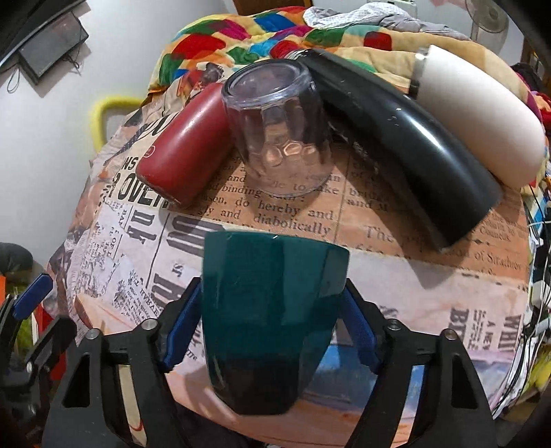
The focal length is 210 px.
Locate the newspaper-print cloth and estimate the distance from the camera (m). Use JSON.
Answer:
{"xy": [395, 293], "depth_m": 0.117}

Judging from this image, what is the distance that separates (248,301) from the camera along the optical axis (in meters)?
0.075

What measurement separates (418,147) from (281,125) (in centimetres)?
7.8

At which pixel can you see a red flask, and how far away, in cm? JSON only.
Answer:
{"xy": [186, 154], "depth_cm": 14.6}

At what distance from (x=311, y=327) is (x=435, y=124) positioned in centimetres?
12.9

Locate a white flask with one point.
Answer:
(479, 114)

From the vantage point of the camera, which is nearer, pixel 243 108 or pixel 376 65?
pixel 243 108

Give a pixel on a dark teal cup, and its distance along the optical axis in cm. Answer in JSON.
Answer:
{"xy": [269, 309], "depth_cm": 7.5}

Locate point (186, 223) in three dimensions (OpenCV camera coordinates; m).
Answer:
(-0.074, -0.004, 0.182)

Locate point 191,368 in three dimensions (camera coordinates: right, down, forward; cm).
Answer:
(-6.1, 11.1, 13.3)

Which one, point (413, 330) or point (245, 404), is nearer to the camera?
point (245, 404)

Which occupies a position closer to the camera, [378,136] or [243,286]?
[243,286]

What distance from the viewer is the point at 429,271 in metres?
0.114

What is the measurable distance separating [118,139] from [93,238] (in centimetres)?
41.5

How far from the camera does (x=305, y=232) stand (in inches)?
5.88

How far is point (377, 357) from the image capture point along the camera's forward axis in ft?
0.187

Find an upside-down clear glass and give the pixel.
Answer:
[278, 130]

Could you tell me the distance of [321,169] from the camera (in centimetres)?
14.8

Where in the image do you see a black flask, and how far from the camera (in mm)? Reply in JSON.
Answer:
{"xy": [413, 148], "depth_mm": 91}

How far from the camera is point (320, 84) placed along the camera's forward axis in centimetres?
13.0

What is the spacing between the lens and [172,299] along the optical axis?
158 millimetres

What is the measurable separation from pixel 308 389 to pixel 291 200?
0.455 ft

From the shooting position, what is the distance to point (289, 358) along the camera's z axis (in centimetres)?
7.9
